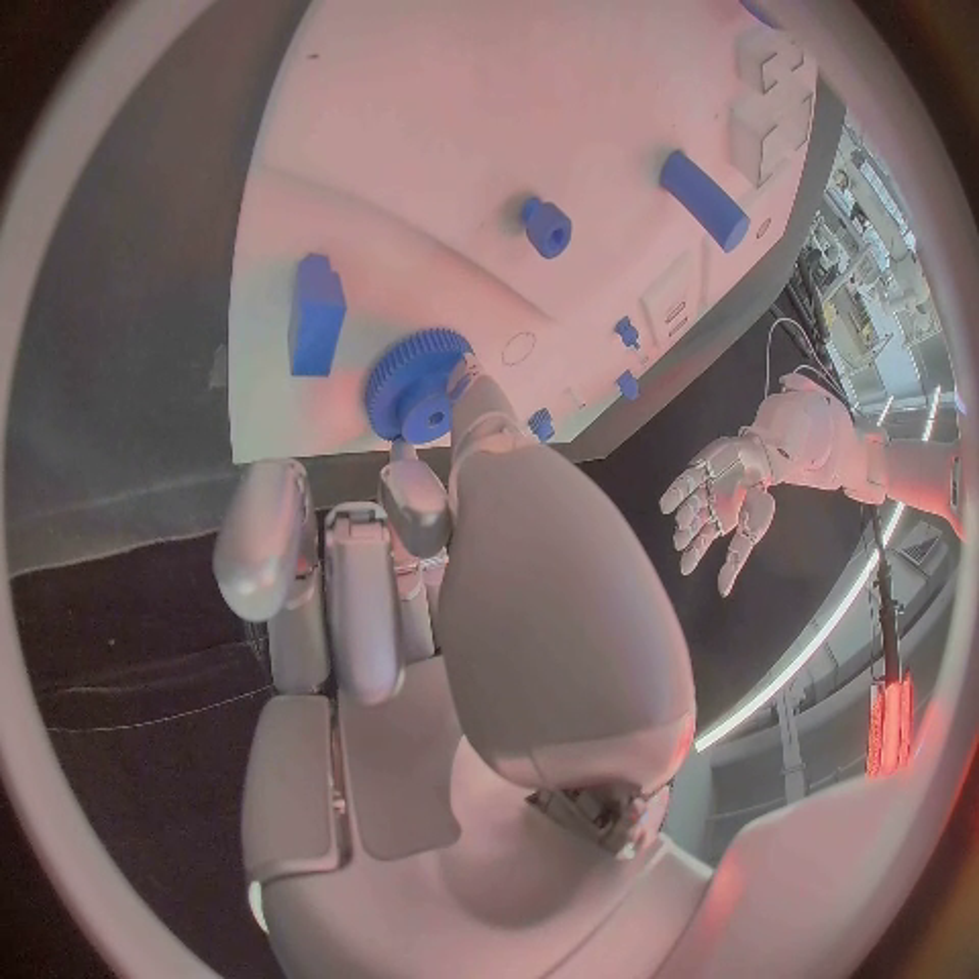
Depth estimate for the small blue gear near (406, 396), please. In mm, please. ~120 mm
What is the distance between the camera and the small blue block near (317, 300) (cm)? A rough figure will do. ~6 cm
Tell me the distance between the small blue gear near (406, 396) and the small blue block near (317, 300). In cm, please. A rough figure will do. ~6 cm
